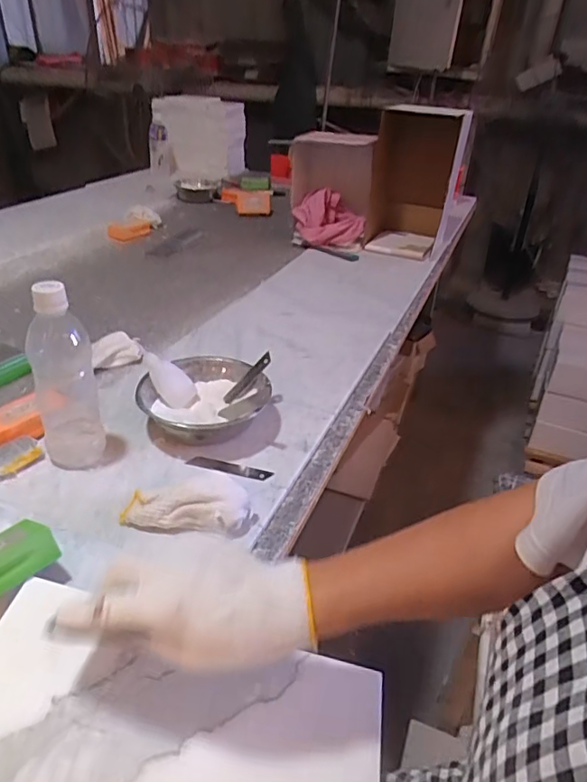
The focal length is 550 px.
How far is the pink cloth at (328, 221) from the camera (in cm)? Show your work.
Endpoints: (293, 218), (365, 218)
Real size ≈ 17.3 cm
Size in the image = 365 - 293 = 72 px
Distance = focal length · real size / size in the image = 550 · 17.3 / 72 = 132.2 cm
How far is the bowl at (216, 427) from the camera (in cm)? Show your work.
Endpoints: (134, 398), (271, 398)
Real size ≈ 17.3 cm
Size in the image = 271 - 134 = 137 px
Distance = focal length · real size / size in the image = 550 · 17.3 / 137 = 69.5 cm
